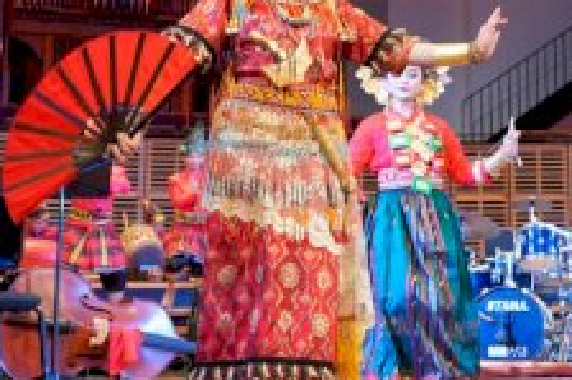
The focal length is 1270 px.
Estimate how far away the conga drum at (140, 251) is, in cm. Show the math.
Edge pixels: (143, 223), (143, 273)
Physical size ≈ 34.4 cm
Apparent size = 273 − 223 = 50 px
Depth = focal length × physical size / apparent size = 1270 × 34.4 / 50 = 873.8 cm
